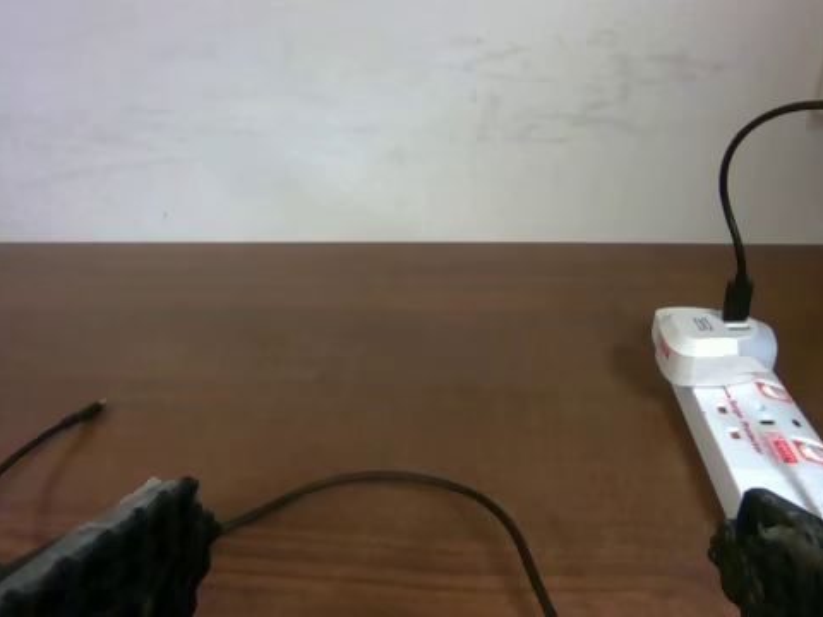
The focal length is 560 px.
How much space is there between your fingertips and the white adapter @ column 760, row 444?
A: 275 mm
B: 429 mm
C: 176 mm
Answer:
A
